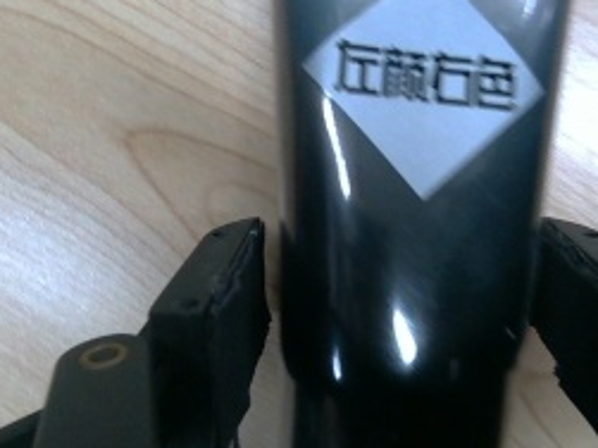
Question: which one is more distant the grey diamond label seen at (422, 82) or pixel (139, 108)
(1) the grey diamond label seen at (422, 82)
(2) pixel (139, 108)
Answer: (2) pixel (139, 108)

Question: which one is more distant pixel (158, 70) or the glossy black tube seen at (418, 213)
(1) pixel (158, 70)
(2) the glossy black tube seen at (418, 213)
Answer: (1) pixel (158, 70)

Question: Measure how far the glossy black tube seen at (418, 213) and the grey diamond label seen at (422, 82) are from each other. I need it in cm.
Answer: 1.8 cm.

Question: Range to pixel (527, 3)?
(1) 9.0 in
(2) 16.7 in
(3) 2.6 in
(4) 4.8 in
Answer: (3) 2.6 in

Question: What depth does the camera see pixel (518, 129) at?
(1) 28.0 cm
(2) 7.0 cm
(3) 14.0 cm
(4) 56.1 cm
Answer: (2) 7.0 cm

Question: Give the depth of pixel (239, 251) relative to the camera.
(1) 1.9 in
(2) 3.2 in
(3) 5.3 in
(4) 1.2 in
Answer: (2) 3.2 in

